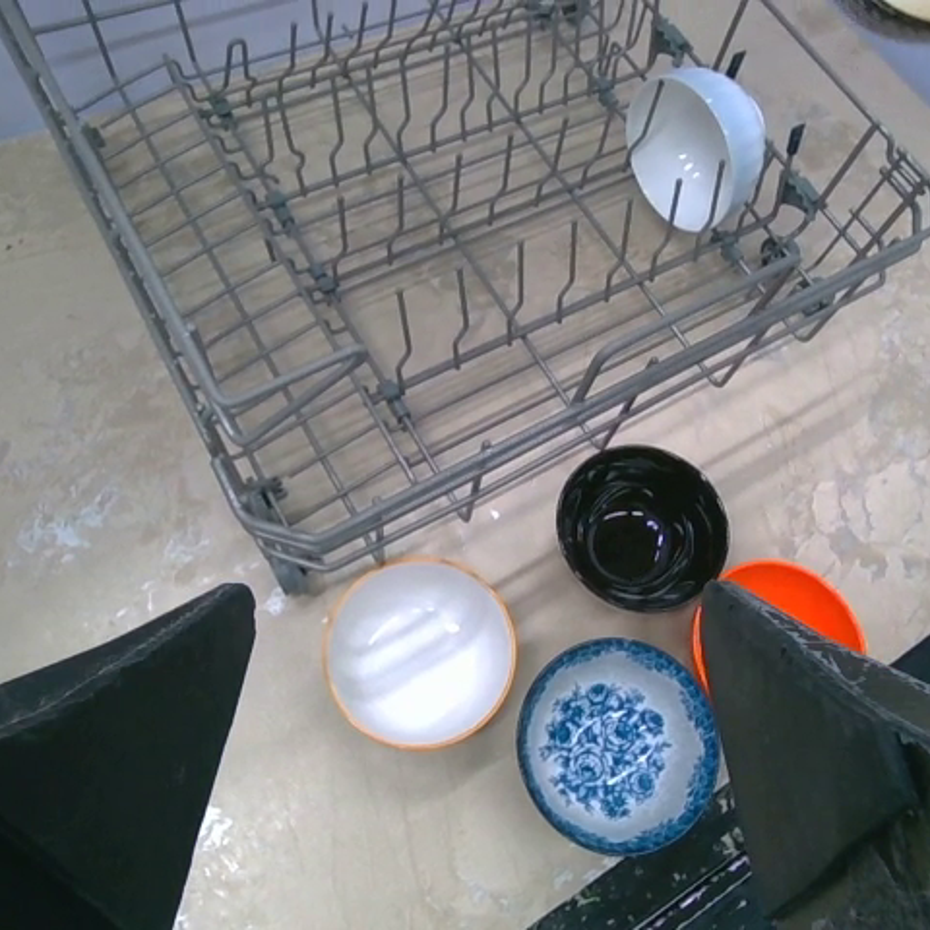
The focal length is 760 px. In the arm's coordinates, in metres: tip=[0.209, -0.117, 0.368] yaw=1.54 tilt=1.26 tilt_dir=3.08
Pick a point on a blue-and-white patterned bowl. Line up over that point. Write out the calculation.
Blue-and-white patterned bowl: pixel (617, 741)
Where the gripper would land: (436, 741)
Error right in the picture ≈ 0.115 m
Error up in the picture ≈ 0.006 m
Picture right, in the arm's axes = (cos(yaw), sin(yaw)) = (cos(1.54), sin(1.54)) = (0.031, 1.000)
Picture up, in the arm's axes = (-sin(yaw), cos(yaw)) = (-1.000, 0.031)
Move = error right * picture right + error up * picture up = 0.115 * (0.031, 1.000) + 0.006 * (-1.000, 0.031) = (-0.002, 0.115) m
Goal = tip + move = (0.209, -0.117) + (-0.002, 0.115) = (0.207, -0.002) m
Length of the move = sqrt((-0.002)^2 + 0.115^2) = 0.115 m
Lined up to begin with (within 0.02 m)? 0.115 >= 0.02, so no
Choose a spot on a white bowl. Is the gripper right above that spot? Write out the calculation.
White bowl: pixel (419, 650)
Where the gripper would land: (436, 741)
Error right in the picture ≈ -0.013 m
Error up in the picture ≈ 0.059 m
Picture right, in the arm's axes = (cos(yaw), sin(yaw)) = (cos(1.54), sin(1.54)) = (0.031, 1.000)
Picture up, in the arm's axes = (-sin(yaw), cos(yaw)) = (-1.000, 0.031)
Move = error right * picture right + error up * picture up = -0.013 * (0.031, 1.000) + 0.059 * (-1.000, 0.031) = (-0.059, -0.011) m
Goal = tip + move = (0.209, -0.117) + (-0.059, -0.011) = (0.150, -0.128) m
Length of the move = sqrt((-0.059)^2 + (-0.011)^2) = 0.060 m
Lined up (within 0.02 m)? 0.060 >= 0.02, so no
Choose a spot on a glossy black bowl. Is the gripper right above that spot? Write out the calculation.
Glossy black bowl: pixel (638, 514)
Where the gripper would land: (436, 741)
Error right in the picture ≈ 0.134 m
Error up in the picture ≈ 0.155 m
Picture right, in the arm's axes = (cos(yaw), sin(yaw)) = (cos(1.54), sin(1.54)) = (0.031, 1.000)
Picture up, in the arm's axes = (-sin(yaw), cos(yaw)) = (-1.000, 0.031)
Move = error right * picture right + error up * picture up = 0.134 * (0.031, 1.000) + 0.155 * (-1.000, 0.031) = (-0.151, 0.139) m
Goal = tip + move = (0.209, -0.117) + (-0.151, 0.139) = (0.058, 0.022) m
Length of the move = sqrt((-0.151)^2 + 0.139^2) = 0.205 m
Lined up (within 0.02 m)? 0.205 >= 0.02, so no
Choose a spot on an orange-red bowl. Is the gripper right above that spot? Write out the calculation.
Orange-red bowl: pixel (785, 586)
Where the gripper would land: (436, 741)
Error right in the picture ≈ 0.224 m
Error up in the picture ≈ 0.100 m
Picture right, in the arm's axes = (cos(yaw), sin(yaw)) = (cos(1.54), sin(1.54)) = (0.031, 1.000)
Picture up, in the arm's axes = (-sin(yaw), cos(yaw)) = (-1.000, 0.031)
Move = error right * picture right + error up * picture up = 0.224 * (0.031, 1.000) + 0.100 * (-1.000, 0.031) = (-0.093, 0.227) m
Goal = tip + move = (0.209, -0.117) + (-0.093, 0.227) = (0.116, 0.110) m
Length of the move = sqrt((-0.093)^2 + 0.227^2) = 0.245 m
Lined up (within 0.02 m)? 0.245 >= 0.02, so no
